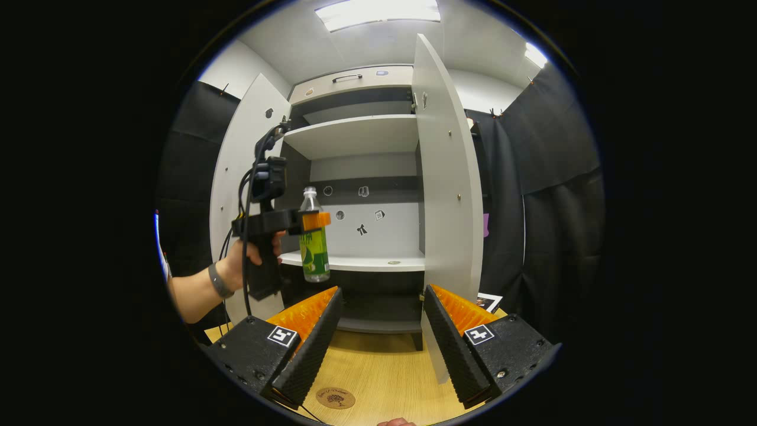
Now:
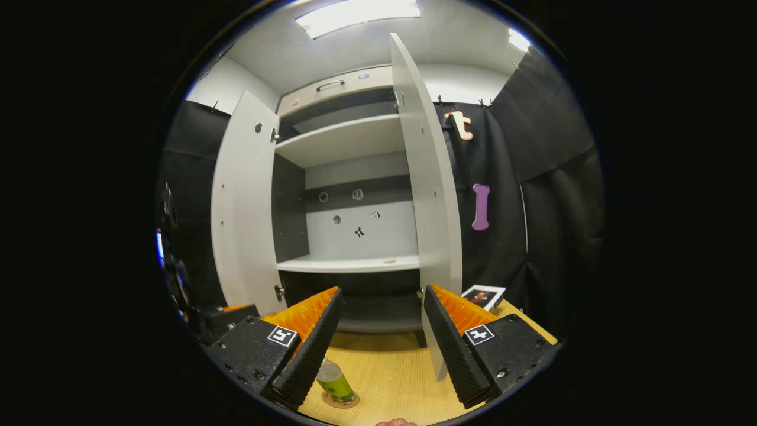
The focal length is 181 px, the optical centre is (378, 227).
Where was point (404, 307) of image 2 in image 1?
[402, 309]
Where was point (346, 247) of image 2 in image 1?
[348, 244]
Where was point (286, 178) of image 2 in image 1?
[291, 169]
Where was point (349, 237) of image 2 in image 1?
[351, 234]
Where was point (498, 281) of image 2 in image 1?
[493, 290]
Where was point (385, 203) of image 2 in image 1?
[390, 202]
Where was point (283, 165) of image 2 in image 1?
[290, 154]
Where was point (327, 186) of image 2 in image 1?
[333, 180]
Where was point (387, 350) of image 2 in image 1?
[383, 352]
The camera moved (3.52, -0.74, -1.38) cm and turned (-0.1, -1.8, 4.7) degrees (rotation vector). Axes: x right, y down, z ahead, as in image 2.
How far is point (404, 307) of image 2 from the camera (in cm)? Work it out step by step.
Match in image 1: (402, 309)
Lens distortion: too large to triangulate
Estimated depth: about 57.2 cm
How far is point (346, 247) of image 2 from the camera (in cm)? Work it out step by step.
Match in image 1: (348, 244)
Lens distortion: small
Corrected for the turn = (348, 244) rotated by (0.1, 1.8, -4.7) degrees = (355, 246)
Parallax in x = 355 - 346 = 9 px, too small to triangulate
Estimated depth: about 80.2 cm
